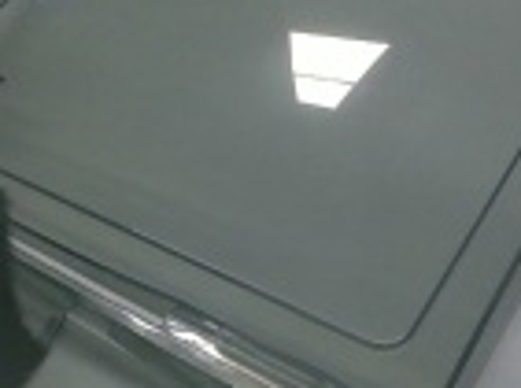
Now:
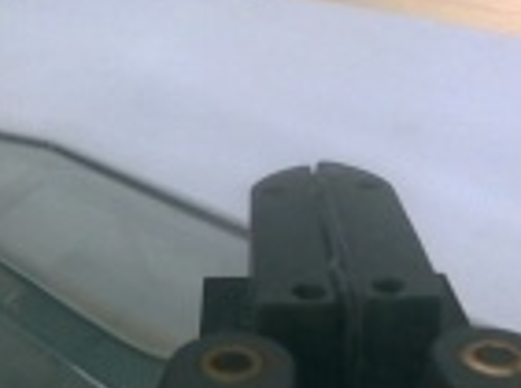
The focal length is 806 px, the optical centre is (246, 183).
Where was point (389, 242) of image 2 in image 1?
on the gripper
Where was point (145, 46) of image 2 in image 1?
out of view
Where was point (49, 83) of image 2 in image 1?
out of view
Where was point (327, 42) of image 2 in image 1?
out of view
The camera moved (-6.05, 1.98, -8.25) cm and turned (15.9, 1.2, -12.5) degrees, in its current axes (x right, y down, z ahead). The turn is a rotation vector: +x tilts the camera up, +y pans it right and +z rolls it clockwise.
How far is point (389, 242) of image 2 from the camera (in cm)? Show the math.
In image 1: it moves with the camera, so can't triangulate
Depth by eye ≈ 8.9 cm
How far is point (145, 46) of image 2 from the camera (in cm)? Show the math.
In image 1: out of view, so can't triangulate
Depth by eye ≈ 44.6 cm
